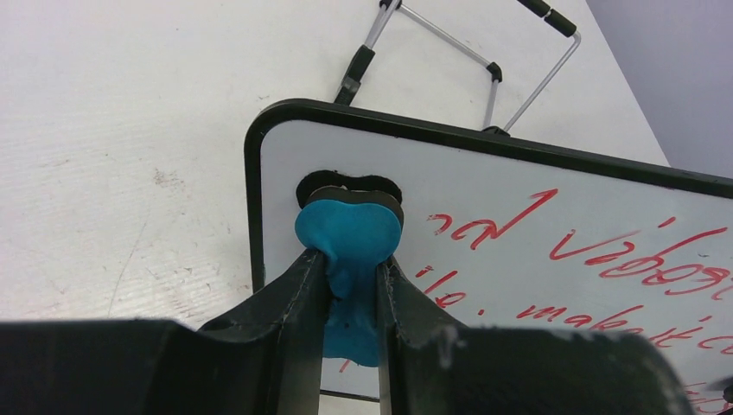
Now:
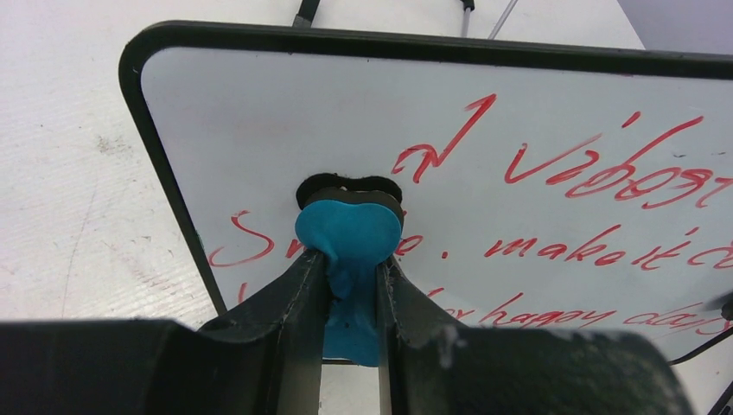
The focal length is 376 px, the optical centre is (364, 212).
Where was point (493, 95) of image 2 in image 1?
[556, 190]
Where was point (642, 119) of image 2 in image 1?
[676, 223]
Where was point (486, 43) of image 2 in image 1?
[556, 155]
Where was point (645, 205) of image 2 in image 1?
[667, 291]
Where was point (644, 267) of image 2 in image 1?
[663, 349]
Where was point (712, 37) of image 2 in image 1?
[712, 127]
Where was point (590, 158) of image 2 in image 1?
[627, 248]
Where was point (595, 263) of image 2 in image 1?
hidden
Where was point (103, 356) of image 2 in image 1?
on the gripper
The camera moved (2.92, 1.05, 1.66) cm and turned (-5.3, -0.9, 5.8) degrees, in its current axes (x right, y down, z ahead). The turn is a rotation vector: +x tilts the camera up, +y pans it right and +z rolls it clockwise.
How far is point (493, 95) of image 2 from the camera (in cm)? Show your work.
In image 1: (556, 190)
Lens distortion: small
Without the rotation = (556, 190) rotated by (5.3, 0.9, -5.8) degrees = (561, 134)
Disparity in x = 561 - 493 = 68 px
Pixels from centre = 561 - 364 = 197 px
Depth = (focal length · move right - pixels from centre · move ahead) / disparity = (376 · 2.92 - 197 · 1.66) / 68 = (1097.92 - 327.02) / 68 = 770.9 / 68 = 11.3 cm
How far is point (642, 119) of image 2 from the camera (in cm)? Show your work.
In image 1: (676, 223)
Lens distortion: small
Without the rotation = (676, 223) rotated by (5.3, 0.9, -5.8) degrees = (686, 156)
Disparity in x = 686 - 642 = 44 px
Pixels from centre = 686 - 364 = 322 px
Depth = (focal length · move right - pixels from centre · move ahead) / disparity = (376 · 2.92 - 322 · 1.66) / 44 = (1097.92 - 534.52) / 44 = 563.4 / 44 = 12.8 cm
